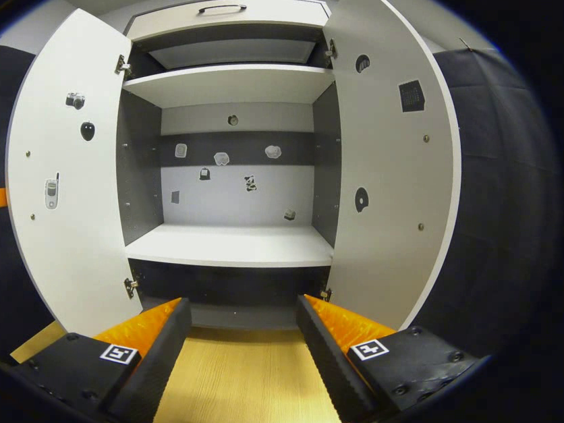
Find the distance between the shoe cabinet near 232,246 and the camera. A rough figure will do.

Roughly 0.47 m.

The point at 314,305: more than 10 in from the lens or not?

No

